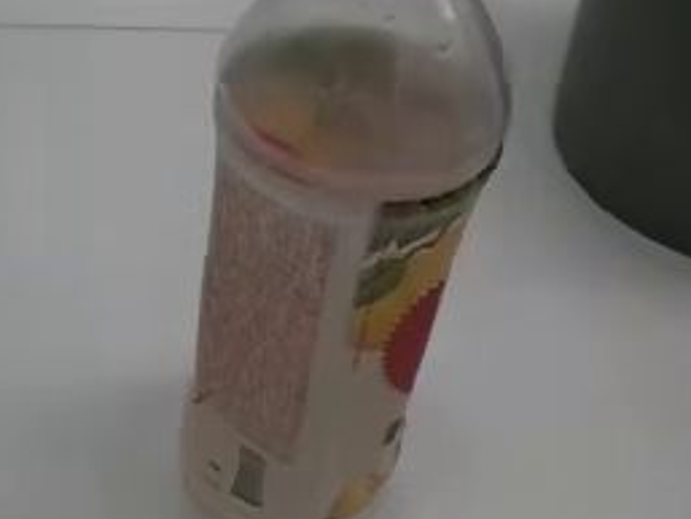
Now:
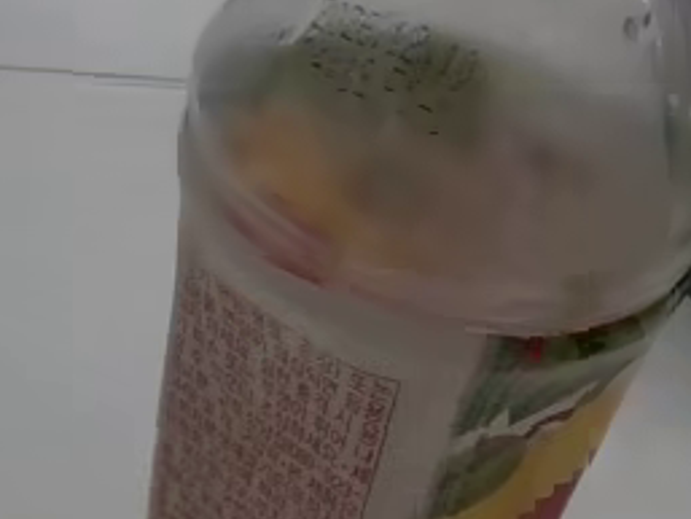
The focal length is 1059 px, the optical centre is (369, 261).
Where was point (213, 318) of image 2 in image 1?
[237, 198]
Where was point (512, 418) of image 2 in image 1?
[398, 246]
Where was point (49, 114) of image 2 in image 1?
[84, 62]
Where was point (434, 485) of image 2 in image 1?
[360, 285]
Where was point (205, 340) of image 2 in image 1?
[233, 212]
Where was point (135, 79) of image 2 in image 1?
[147, 30]
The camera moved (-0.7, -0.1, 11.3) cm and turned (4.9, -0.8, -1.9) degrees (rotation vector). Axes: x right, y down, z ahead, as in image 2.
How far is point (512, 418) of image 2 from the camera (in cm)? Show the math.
In image 1: (398, 246)
Lens distortion: small
With the camera's turn undone = (398, 246) rotated by (-4.9, 0.8, 1.9) degrees = (412, 338)
Disparity in x = 412 - 512 = -100 px
Pixels from centre = 412 - 369 = 43 px
Depth = (focal length * move right - pixels from centre * move ahead) / disparity = (1059 * (-0.7) - 43 * 11.3) / (-100) = (-741.3 - 485.9) / (-100) = -1227.2 / (-100) = 12.3 cm
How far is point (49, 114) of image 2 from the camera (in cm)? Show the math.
In image 1: (84, 62)
Lens distortion: small
With the camera's turn undone = (84, 62) rotated by (-4.9, 0.8, 1.9) degrees = (108, 146)
Disparity in x = 108 - 49 = 59 px
Pixels from centre = 108 - 369 = -261 px
Depth = (focal length * move right - pixels from centre * move ahead) / disparity = (1059 * (-0.7) - (-261) * 11.3) / 59 = (-741.3 - (-2949.3)) / 59 = 2208 / 59 = 37.4 cm
